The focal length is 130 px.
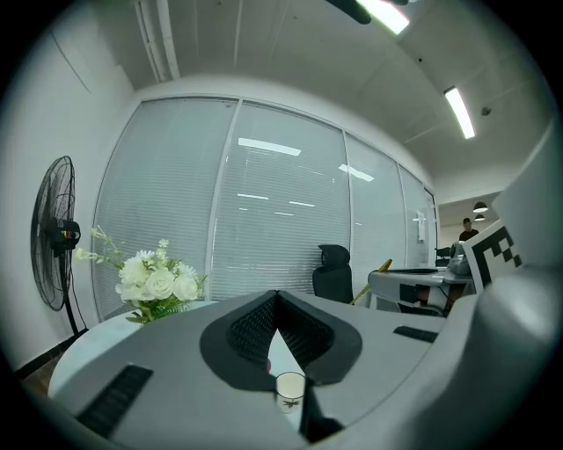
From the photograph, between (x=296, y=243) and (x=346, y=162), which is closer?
(x=296, y=243)

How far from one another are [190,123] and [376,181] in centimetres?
190.6

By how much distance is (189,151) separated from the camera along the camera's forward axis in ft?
2.59

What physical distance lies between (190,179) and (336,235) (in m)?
1.18

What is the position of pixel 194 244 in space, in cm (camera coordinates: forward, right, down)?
(75.7, -53.8, 12.3)

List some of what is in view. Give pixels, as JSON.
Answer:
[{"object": "cup", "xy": [288, 386]}]

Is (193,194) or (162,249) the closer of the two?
(162,249)

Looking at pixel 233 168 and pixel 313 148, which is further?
pixel 313 148

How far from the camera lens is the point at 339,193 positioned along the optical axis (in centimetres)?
109.5

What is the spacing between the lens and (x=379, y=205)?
4.088 feet

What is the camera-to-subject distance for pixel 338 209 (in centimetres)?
107.2

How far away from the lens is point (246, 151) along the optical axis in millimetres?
904

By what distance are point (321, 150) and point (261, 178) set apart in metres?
0.65

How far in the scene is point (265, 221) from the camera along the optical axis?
89.4cm

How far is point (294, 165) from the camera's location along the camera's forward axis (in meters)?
1.00

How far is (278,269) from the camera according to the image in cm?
88.4

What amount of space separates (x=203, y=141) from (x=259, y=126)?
47.1 centimetres

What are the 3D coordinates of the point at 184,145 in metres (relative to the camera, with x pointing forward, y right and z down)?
(0.779, -0.713, -0.601)
